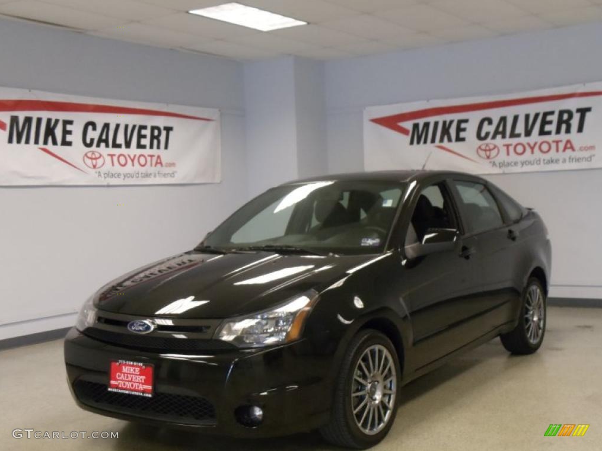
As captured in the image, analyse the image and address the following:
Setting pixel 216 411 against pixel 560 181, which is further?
pixel 560 181

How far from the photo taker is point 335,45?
7.94 meters

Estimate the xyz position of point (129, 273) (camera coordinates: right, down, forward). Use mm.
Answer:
(-925, 258, 4115)

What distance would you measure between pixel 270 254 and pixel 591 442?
5.80ft

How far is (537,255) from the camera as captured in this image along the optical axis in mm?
5291

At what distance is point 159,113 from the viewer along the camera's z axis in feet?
25.5

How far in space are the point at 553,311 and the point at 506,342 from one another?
222cm

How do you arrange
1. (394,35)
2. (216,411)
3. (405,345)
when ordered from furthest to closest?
(394,35)
(405,345)
(216,411)

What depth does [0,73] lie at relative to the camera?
6318mm

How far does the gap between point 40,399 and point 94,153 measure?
2.96m

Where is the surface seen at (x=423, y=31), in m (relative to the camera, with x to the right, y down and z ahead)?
(1.18, -1.88, 7.41)

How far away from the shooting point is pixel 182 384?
3.14 metres

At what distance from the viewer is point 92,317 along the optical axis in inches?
141

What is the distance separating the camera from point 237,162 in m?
8.77

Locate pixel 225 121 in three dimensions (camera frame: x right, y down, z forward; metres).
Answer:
(-0.85, -1.17, 8.59)

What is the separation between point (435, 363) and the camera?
4.09 meters

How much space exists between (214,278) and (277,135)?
5.19 meters

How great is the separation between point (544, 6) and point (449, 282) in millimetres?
3480

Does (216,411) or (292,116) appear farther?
(292,116)

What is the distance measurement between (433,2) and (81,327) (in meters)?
4.11

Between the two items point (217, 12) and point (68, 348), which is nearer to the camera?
point (68, 348)

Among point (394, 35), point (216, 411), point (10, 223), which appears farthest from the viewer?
point (394, 35)

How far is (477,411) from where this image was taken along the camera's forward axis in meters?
4.07
